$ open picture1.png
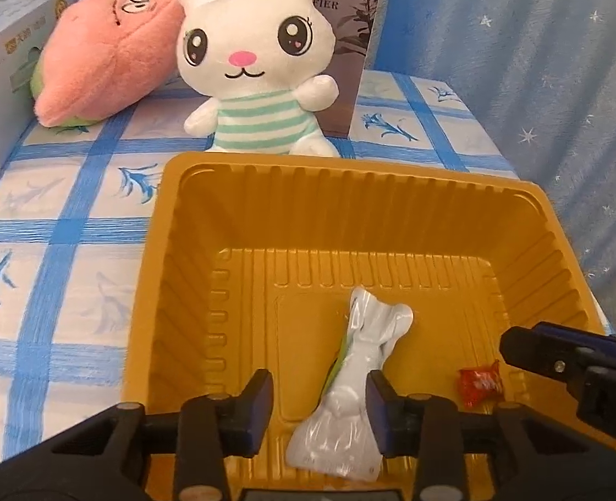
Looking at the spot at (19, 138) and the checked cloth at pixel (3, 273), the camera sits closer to the checked cloth at pixel (3, 273).
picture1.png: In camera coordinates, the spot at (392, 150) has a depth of 40.9 cm.
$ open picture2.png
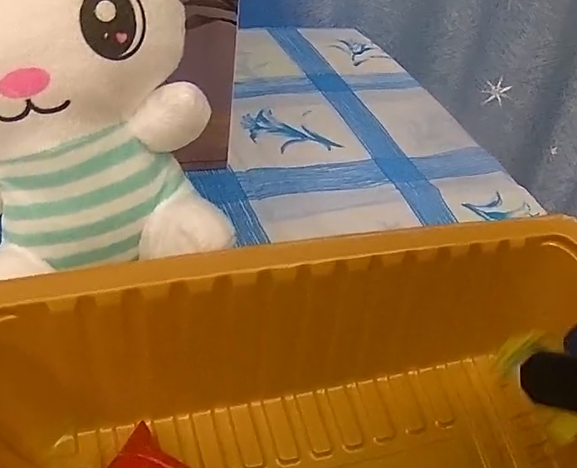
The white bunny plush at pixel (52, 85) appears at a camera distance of 21.3 cm.
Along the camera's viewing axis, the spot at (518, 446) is 25.6 cm out.
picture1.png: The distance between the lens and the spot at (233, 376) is 23.3 cm.
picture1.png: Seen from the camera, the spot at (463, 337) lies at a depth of 26.9 cm.
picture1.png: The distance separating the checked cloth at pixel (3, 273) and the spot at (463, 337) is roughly 34.9 cm.
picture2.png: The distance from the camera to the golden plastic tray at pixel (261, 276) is 21.4 cm.
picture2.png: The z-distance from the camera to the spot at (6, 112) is 21.6 cm.
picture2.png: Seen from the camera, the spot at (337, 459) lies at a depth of 23.8 cm.
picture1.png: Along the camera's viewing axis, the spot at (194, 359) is 22.0 cm out.
